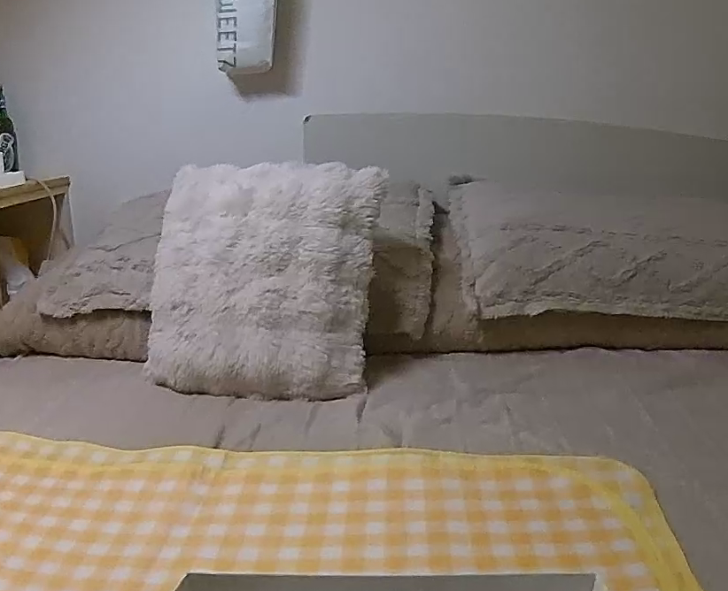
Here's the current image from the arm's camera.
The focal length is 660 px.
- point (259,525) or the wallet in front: not in this picture
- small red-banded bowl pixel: small red-banded bowl not visible
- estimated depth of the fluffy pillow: 94 centimetres
